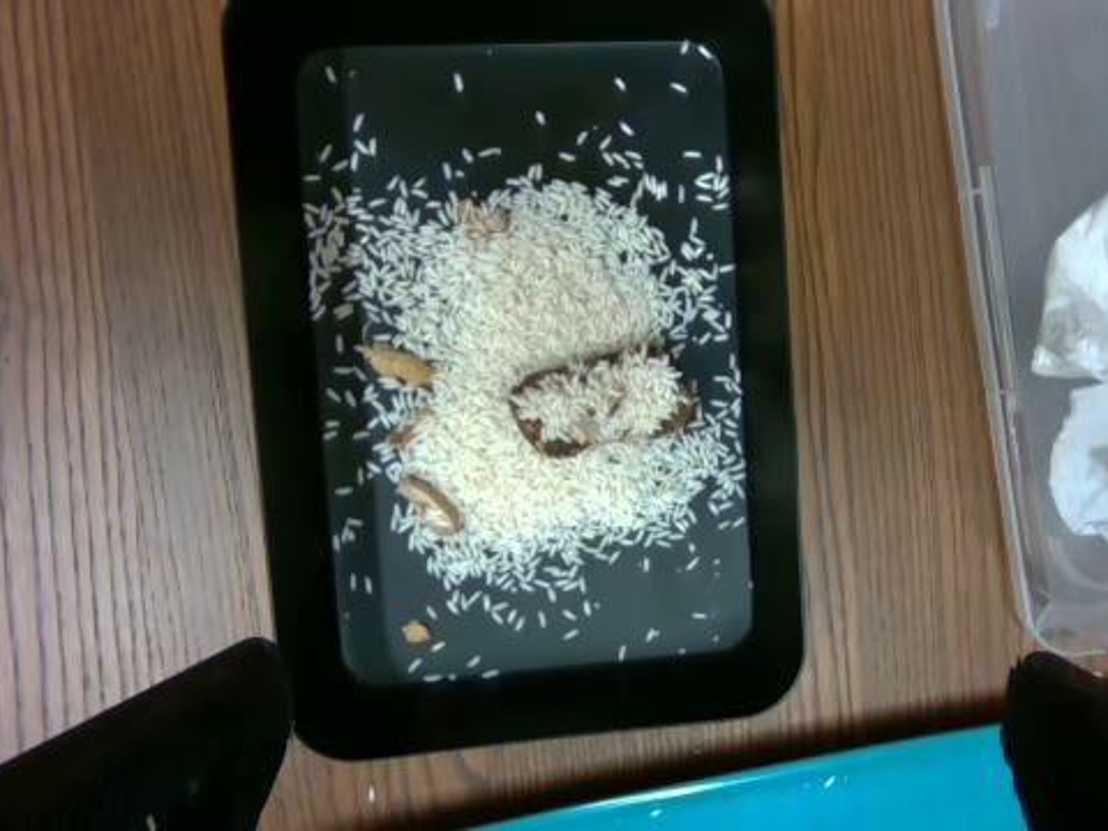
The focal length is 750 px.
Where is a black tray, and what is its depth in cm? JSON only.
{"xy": [702, 677], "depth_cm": 31.2}
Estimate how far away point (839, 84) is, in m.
0.31
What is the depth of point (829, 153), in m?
0.31
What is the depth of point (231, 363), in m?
0.28
